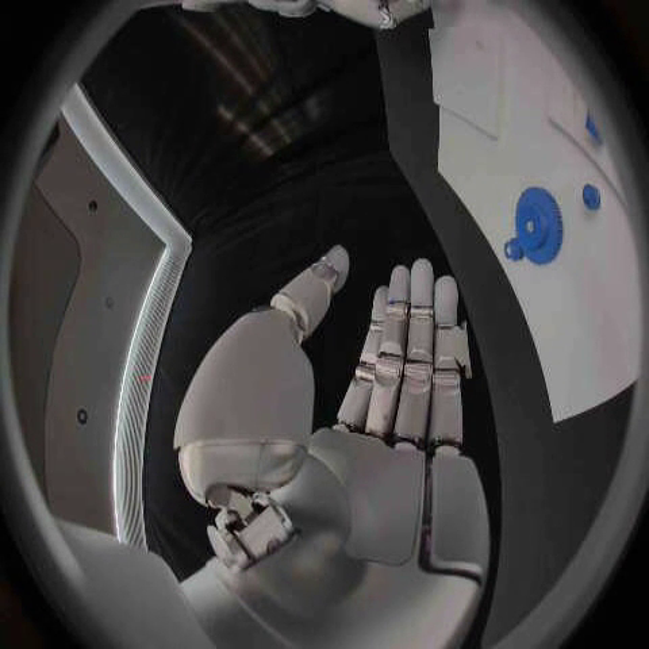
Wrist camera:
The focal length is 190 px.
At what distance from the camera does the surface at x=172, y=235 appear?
1161 mm

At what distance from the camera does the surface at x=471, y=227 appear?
228 mm

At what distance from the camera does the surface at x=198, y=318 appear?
1047 mm

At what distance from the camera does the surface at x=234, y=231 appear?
1279 mm

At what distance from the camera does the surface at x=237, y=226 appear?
1295 mm

